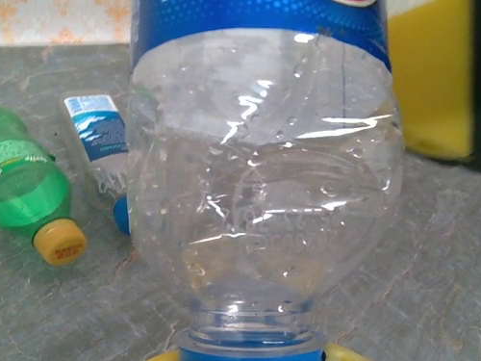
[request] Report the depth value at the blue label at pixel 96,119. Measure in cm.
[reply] 32.0 centimeters.
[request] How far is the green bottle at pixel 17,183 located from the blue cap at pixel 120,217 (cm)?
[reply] 7.2 centimeters.
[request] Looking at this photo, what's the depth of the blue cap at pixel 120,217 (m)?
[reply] 0.286 meters.
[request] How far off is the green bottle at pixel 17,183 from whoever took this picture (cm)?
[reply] 26.1 centimeters.
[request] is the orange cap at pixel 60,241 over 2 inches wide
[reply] No.
